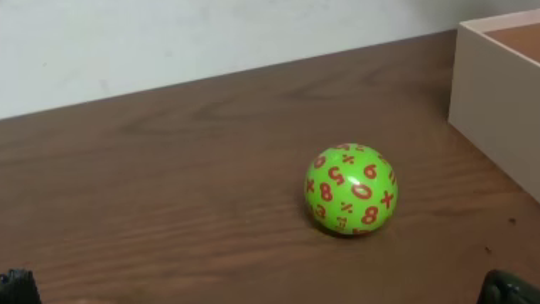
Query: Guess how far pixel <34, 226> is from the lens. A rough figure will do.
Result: 39 centimetres.
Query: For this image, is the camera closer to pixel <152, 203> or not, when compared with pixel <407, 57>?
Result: Yes.
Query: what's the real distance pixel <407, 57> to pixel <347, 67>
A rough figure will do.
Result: 8 centimetres.
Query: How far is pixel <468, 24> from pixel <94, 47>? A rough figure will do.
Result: 42 centimetres.
